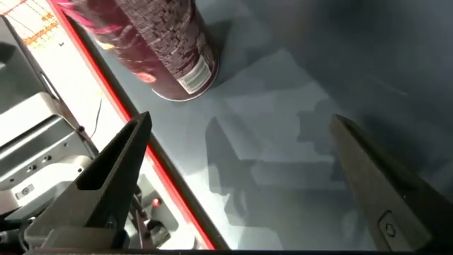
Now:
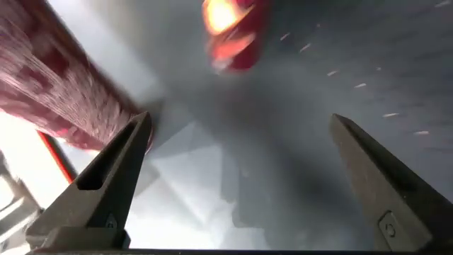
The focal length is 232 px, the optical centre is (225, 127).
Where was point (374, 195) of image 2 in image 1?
on the gripper
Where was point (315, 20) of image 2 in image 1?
out of view
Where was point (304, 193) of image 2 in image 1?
[396, 127]
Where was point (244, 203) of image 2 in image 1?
[317, 133]
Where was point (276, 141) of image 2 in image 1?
[364, 61]
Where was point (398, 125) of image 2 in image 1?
out of view
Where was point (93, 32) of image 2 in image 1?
out of view
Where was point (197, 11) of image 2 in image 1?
out of view
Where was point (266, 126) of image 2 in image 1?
[351, 42]
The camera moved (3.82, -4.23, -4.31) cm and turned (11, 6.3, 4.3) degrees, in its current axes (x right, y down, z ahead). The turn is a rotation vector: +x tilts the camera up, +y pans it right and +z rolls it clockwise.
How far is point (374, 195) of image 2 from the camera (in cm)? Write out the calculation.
In image 1: it moves with the camera, so can't triangulate
Depth by eye ≈ 8.6 cm
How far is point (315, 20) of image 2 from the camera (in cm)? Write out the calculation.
In image 1: out of view, so can't triangulate
Depth by eye ≈ 27.6 cm
